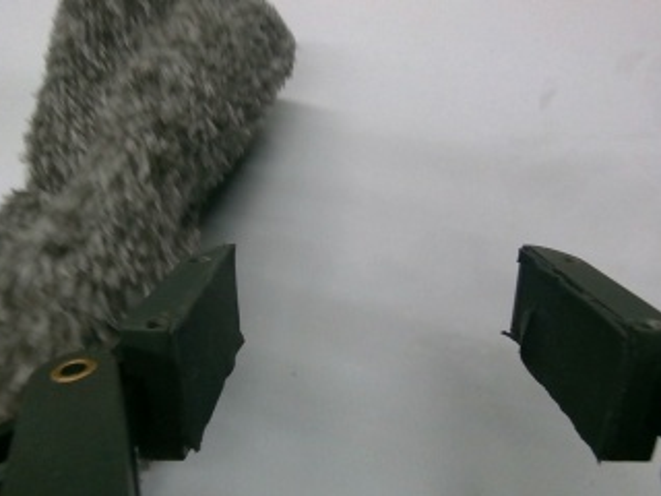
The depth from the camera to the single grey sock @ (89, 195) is 107 millimetres.
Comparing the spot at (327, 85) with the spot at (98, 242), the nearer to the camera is the spot at (98, 242).
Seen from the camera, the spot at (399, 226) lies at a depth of 150 millimetres.
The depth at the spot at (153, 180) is 101 millimetres.
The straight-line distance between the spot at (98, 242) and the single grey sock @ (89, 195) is 13 millimetres.
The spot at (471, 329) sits 131 millimetres from the camera.
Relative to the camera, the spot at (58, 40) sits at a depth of 148 millimetres.
